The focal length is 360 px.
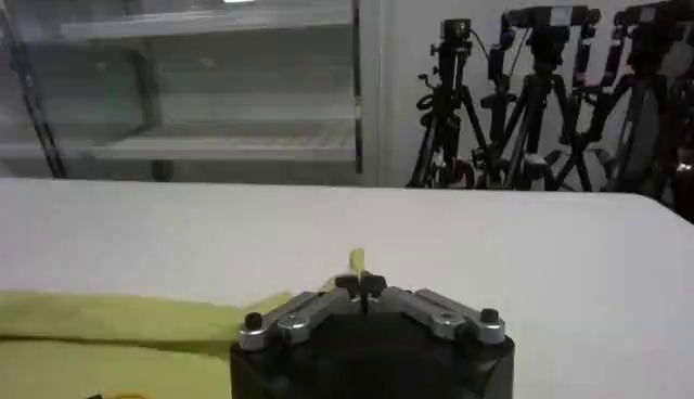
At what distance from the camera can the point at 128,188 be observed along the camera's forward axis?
62.8 centimetres

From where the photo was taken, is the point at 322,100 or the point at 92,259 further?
the point at 322,100

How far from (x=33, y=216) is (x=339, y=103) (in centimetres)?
99.5

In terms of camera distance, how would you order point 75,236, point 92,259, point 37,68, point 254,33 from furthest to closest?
point 254,33 > point 37,68 > point 75,236 > point 92,259

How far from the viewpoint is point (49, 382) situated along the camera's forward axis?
262 millimetres

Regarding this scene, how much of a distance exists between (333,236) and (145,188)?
1.272ft

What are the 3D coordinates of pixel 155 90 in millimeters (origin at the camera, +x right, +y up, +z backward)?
(-790, 467, -1439)

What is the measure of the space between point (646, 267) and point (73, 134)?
1445 millimetres

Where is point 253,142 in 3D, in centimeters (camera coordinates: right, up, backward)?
(-31.5, 20.5, -115.4)

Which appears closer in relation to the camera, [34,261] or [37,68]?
[34,261]

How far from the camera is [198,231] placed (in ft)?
1.549

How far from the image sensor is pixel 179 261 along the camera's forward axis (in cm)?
40.7

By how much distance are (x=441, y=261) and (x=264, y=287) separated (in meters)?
0.187

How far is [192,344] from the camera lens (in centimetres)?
29.0

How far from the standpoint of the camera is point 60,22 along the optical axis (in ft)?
3.543

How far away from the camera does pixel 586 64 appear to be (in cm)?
107.7

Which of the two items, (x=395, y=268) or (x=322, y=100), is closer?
(x=395, y=268)

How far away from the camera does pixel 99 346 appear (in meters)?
0.292

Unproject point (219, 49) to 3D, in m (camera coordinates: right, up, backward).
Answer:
(-0.494, 0.589, -1.339)

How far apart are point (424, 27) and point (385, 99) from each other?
0.296 m

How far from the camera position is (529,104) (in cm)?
104.1

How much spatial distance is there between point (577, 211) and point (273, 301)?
40.8cm

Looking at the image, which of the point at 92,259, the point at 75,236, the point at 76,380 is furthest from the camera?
the point at 75,236
